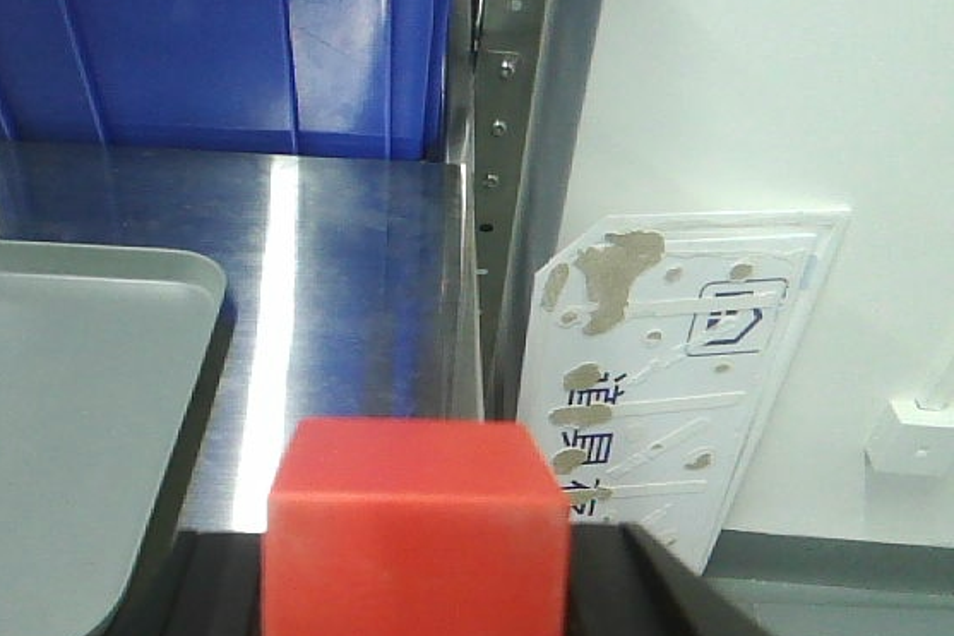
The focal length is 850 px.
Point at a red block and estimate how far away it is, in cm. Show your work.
Location: (418, 534)
Opposite edges: (264, 592), (563, 603)
Apparent span = sqrt((563 - 264)^2 + (603 - 592)^2) = 299 px
True span: about 3.2 cm
Depth = focal length * true span / apparent span = 850 * 3.2 / 299 = 9.1 cm
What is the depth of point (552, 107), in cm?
77.9
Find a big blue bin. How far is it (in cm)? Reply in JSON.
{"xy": [321, 66], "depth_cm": 53.6}
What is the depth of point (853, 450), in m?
1.07
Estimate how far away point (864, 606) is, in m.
1.25
